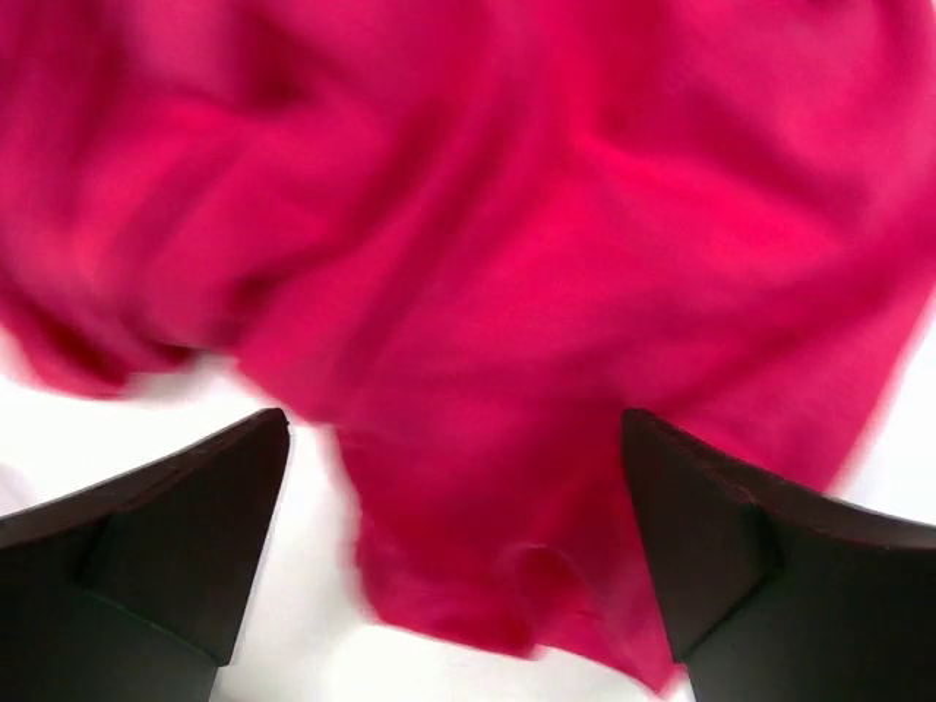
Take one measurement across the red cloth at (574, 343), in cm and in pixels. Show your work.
Actual size: about 25.3 cm
Edge pixels: (22, 343), (904, 343)
Apparent size = 904 - 22 = 882 px
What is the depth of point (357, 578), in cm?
18.8
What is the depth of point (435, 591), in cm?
17.8
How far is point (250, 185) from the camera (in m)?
0.14
